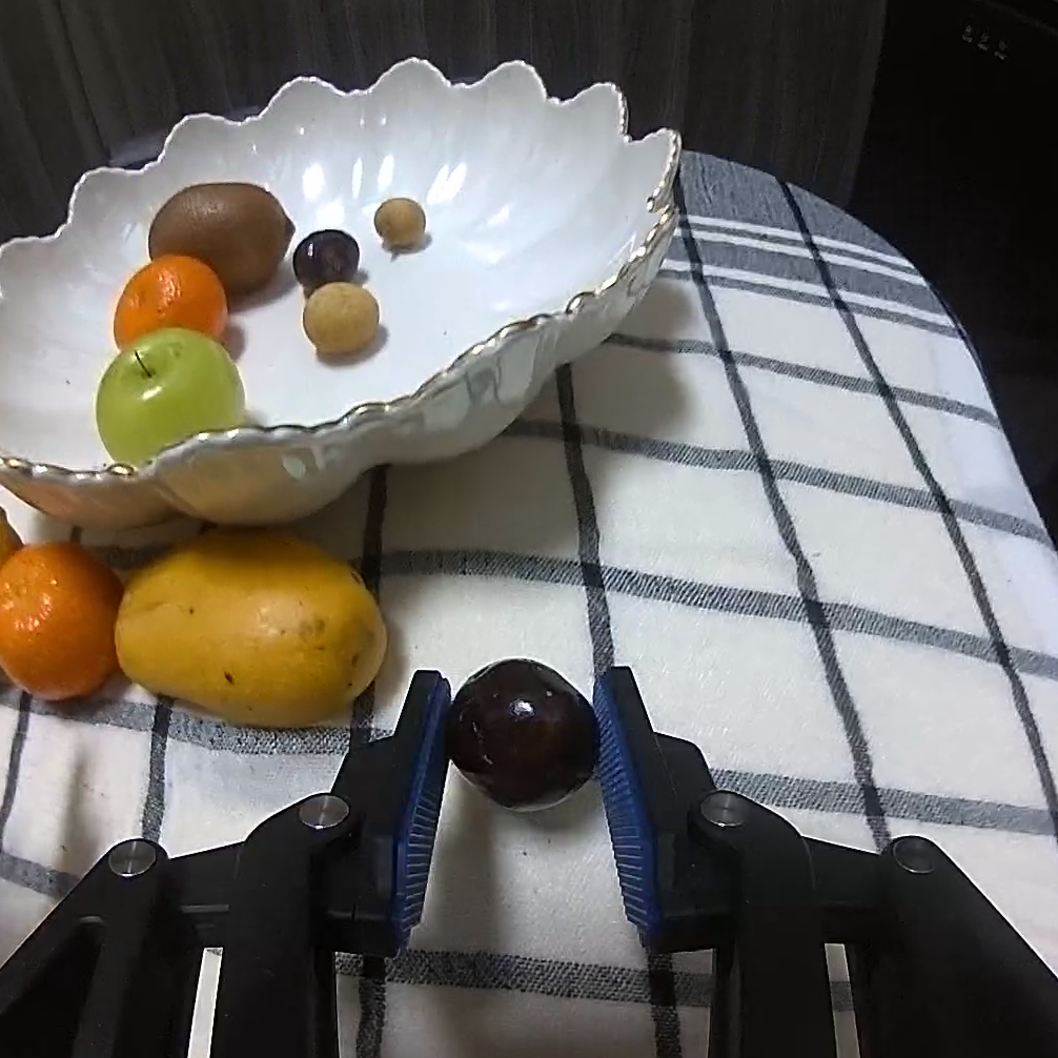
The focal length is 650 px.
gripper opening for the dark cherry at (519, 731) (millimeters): 28
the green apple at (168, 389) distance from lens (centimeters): 16
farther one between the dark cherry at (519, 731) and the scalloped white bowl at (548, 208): scalloped white bowl
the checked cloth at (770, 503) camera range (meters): 0.18
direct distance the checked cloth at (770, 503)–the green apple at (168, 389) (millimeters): 178
